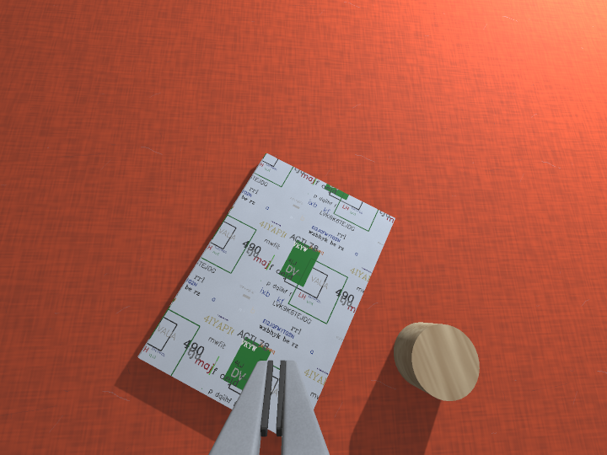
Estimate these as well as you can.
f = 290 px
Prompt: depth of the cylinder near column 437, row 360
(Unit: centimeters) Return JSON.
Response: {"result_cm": 19.2}

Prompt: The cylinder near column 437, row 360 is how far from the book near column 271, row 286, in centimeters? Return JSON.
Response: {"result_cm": 12.3}

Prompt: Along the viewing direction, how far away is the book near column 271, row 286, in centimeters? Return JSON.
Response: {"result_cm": 21.5}

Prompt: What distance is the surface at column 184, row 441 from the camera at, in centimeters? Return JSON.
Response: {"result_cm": 19.2}

